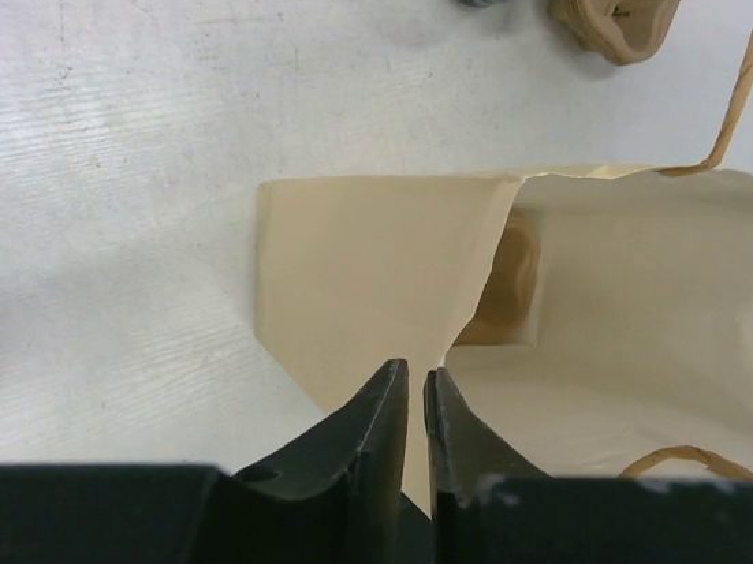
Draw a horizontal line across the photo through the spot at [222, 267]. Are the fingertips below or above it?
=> Below.
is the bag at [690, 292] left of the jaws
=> No.
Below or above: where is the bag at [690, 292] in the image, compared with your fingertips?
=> Above.
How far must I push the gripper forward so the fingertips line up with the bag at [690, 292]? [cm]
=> Around 13.1cm.
